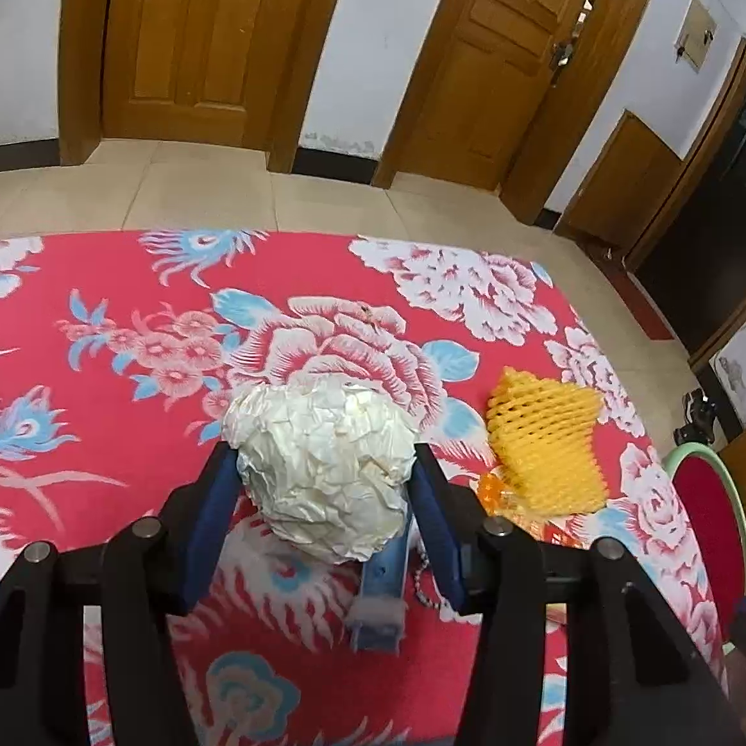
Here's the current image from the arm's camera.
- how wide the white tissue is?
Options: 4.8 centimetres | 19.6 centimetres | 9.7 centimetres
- 4.8 centimetres
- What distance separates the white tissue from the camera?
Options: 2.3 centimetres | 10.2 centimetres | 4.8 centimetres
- 10.2 centimetres
